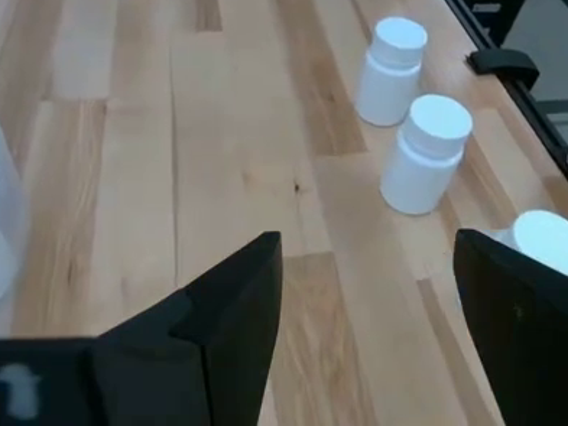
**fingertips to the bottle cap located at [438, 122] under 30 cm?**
Yep.

